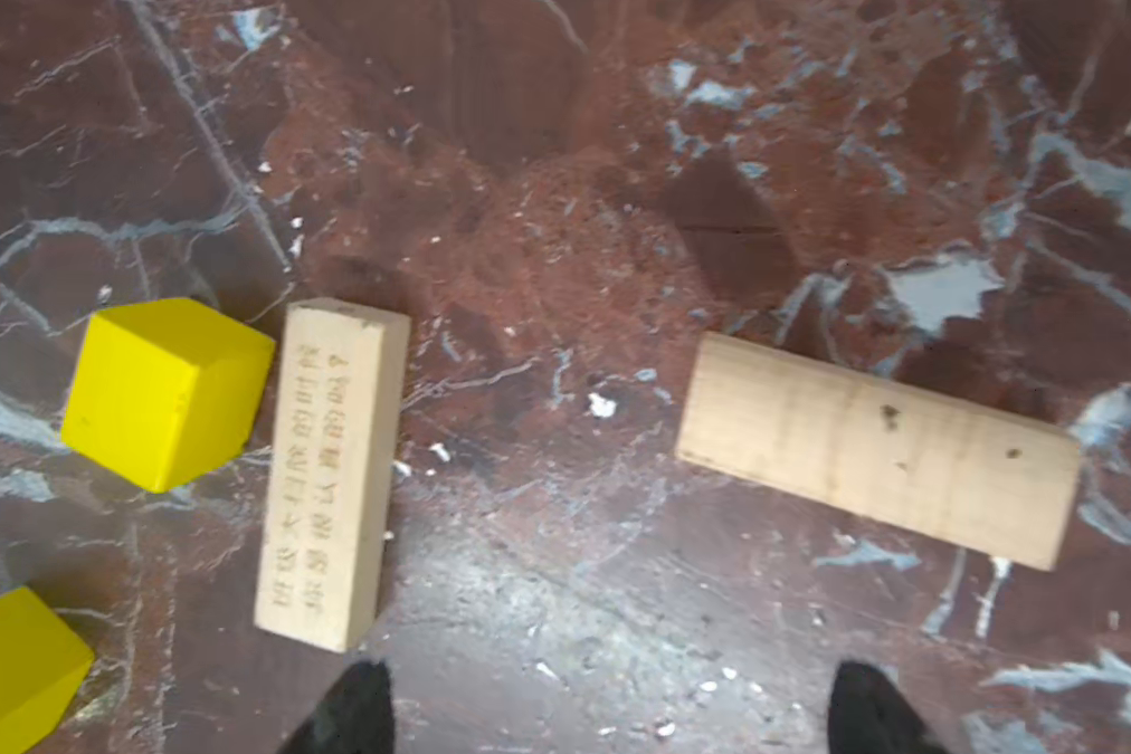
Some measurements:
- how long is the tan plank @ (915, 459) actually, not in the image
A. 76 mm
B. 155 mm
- A.
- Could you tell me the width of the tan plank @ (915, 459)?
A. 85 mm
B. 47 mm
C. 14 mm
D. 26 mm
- D.
